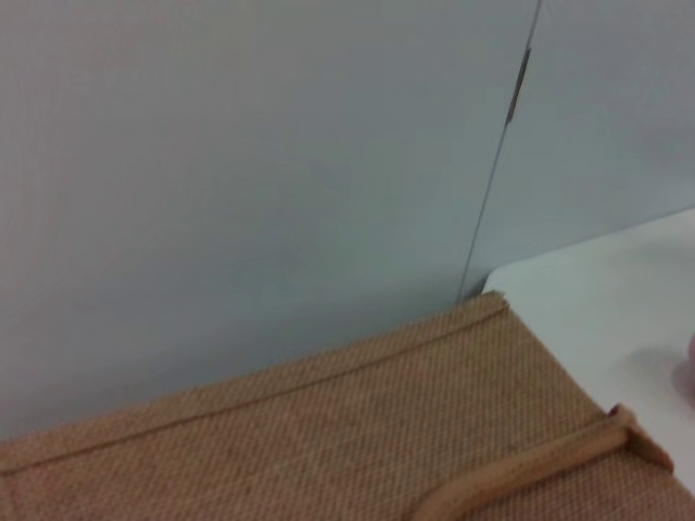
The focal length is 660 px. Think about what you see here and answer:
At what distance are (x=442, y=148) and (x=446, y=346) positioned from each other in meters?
0.116

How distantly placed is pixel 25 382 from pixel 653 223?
0.534 meters

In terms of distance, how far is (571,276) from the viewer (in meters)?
0.487

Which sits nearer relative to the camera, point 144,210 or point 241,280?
point 144,210

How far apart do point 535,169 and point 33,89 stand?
32.2 cm

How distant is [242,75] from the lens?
276 mm

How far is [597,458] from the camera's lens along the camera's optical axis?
0.975ft

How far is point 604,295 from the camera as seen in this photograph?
46.9 cm

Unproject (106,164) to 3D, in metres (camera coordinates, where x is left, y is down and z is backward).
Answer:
(0.093, -0.039, -0.265)

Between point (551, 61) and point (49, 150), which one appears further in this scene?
point (551, 61)

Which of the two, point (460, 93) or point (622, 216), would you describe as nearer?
point (460, 93)

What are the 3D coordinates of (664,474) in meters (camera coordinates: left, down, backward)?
(-0.145, 0.095, -0.299)

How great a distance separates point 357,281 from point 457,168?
90 millimetres

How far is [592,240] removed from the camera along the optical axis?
0.549 metres

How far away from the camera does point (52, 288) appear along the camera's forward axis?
276mm

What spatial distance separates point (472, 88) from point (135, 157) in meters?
0.194

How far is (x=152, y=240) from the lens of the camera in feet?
0.966

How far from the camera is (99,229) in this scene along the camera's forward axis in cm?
27.6

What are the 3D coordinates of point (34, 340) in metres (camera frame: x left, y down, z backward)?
(0.129, 0.033, -0.282)

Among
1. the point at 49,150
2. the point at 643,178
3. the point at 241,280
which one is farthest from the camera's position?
the point at 643,178

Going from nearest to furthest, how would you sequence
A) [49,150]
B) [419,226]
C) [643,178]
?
[49,150], [419,226], [643,178]

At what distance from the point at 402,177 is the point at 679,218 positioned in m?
0.384

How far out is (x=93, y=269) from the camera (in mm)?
283
